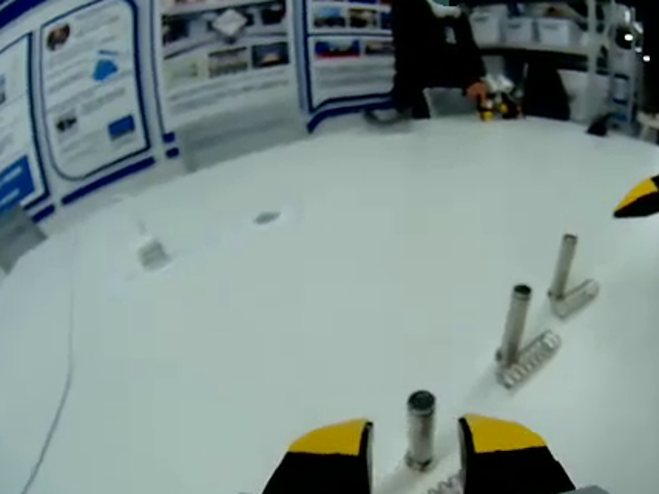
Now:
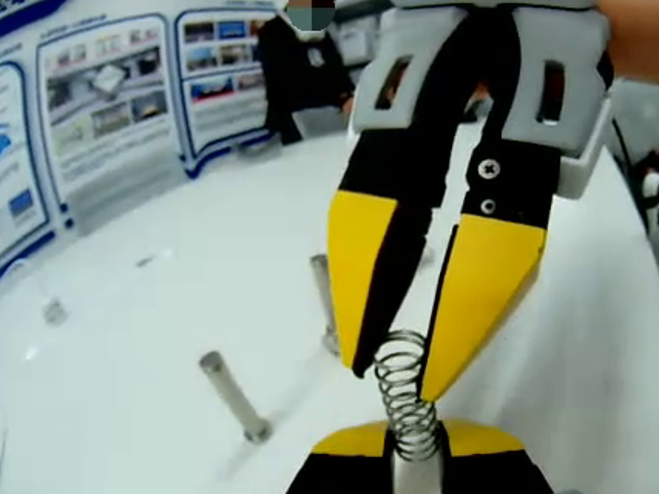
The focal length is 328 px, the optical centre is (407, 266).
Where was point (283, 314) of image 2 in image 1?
[442, 324]
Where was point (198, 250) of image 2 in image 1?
[331, 220]
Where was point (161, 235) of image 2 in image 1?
[283, 191]
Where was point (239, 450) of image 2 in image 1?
[392, 476]
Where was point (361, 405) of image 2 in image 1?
hidden
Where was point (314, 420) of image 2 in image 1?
hidden
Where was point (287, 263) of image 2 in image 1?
[441, 262]
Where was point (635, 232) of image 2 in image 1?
out of view
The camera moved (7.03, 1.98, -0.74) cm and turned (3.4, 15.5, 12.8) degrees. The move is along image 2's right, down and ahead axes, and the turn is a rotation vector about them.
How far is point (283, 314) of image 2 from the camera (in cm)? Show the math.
In image 1: (442, 324)
Lens distortion: too large to triangulate
Depth by eye ≈ 24.2 cm
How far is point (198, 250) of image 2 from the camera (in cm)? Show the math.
In image 1: (331, 220)
Lens distortion: too large to triangulate
Depth by eye ≈ 37.3 cm
